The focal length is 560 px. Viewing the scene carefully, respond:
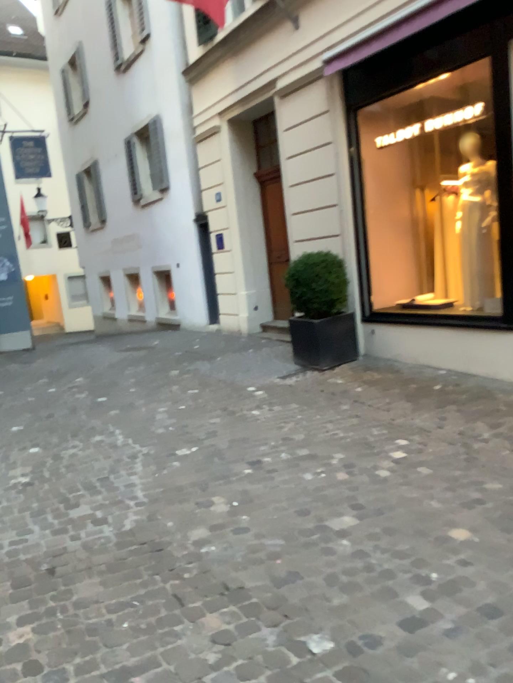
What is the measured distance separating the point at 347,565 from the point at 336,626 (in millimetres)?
443

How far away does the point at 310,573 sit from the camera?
254 cm

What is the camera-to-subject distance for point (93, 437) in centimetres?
461

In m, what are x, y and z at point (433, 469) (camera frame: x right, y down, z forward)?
(1.17, 0.89, 3.69)

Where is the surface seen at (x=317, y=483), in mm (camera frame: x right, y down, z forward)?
(395, 940, 3535)

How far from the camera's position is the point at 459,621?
2.18m

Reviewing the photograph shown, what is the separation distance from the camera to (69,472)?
3857mm

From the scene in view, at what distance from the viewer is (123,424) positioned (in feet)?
16.3

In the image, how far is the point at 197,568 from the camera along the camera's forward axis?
8.59 feet

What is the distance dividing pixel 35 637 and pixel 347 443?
263cm

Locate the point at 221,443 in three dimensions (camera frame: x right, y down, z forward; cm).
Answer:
(-26, 85, 438)

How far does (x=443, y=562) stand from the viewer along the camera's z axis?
2594 millimetres

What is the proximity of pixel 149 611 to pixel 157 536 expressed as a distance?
24.8 inches

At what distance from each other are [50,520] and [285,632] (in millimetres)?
1622

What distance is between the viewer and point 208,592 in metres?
2.43

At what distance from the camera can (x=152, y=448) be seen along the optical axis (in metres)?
4.31
